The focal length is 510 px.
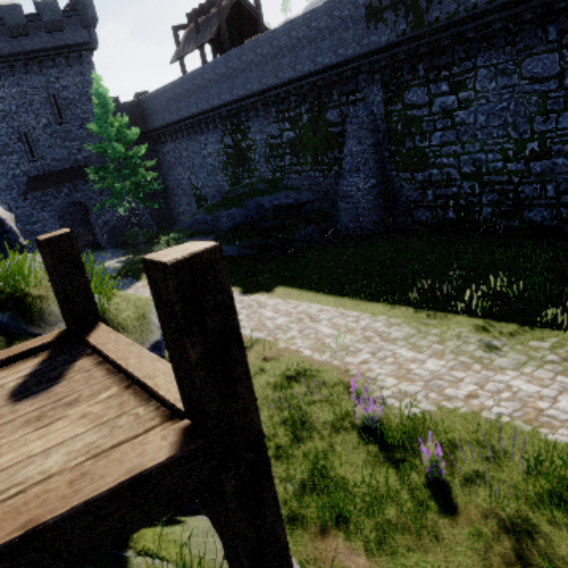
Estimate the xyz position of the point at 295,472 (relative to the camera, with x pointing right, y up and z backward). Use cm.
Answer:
(17, -307, -806)

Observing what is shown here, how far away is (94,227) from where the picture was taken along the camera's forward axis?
130ft

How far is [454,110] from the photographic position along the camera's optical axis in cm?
2217

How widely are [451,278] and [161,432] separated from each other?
608 inches

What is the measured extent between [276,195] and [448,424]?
1875 cm

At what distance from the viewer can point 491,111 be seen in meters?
21.1

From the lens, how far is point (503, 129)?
20.9 metres

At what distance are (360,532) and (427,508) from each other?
1.05m

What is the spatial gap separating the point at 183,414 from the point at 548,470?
6.86 metres

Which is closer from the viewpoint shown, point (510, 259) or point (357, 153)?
point (510, 259)

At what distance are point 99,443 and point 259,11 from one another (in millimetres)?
35529

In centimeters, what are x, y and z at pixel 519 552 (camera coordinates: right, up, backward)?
(289, -338, -650)

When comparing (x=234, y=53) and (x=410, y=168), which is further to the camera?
(x=234, y=53)

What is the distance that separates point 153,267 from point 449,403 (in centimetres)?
867

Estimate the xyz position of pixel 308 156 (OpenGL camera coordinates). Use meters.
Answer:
(1.11, 6.84, -29.47)

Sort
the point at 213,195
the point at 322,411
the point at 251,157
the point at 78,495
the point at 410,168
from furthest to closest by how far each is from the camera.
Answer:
1. the point at 213,195
2. the point at 251,157
3. the point at 410,168
4. the point at 322,411
5. the point at 78,495

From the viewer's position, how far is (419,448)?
8174 millimetres

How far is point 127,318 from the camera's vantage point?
7.56 meters

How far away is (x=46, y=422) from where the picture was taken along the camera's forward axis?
345cm

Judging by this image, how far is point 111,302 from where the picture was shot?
790cm

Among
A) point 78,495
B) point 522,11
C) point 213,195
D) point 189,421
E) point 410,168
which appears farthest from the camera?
point 213,195

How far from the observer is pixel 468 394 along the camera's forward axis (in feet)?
33.7

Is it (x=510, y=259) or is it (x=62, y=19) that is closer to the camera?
(x=510, y=259)
